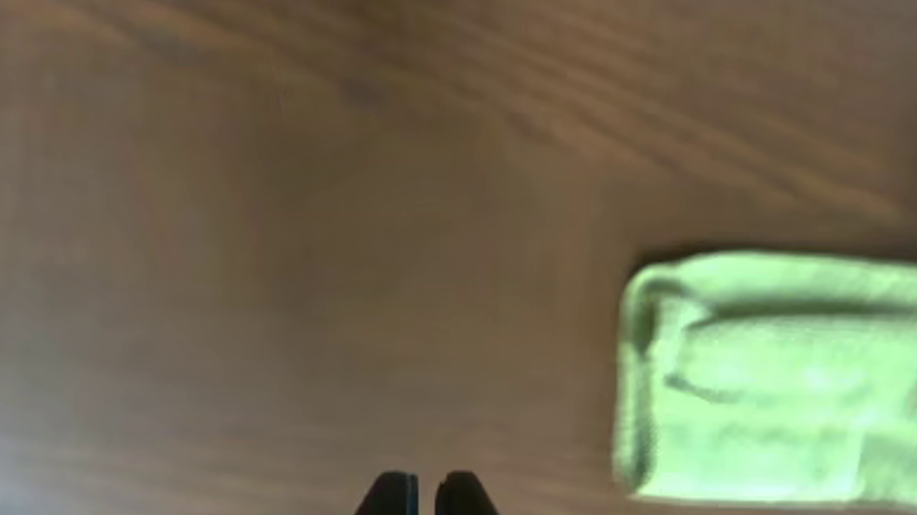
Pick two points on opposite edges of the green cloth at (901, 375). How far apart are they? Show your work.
Physical span: about 13.9 cm
Edge pixels: (889, 503), (913, 266)
Apparent span = sqrt((913 - 889)^2 + (503 - 266)^2) = 238 px
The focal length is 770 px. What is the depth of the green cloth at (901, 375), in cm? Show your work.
Distance = focal length * physical span / apparent span = 770 * 13.9 / 238 = 45.0 cm
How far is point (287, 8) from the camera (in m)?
0.336
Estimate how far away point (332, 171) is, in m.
0.336
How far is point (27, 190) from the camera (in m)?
0.289
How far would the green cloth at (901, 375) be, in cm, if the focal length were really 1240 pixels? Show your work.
Distance = focal length * physical span / apparent span = 1240 * 13.9 / 238 = 72.4 cm
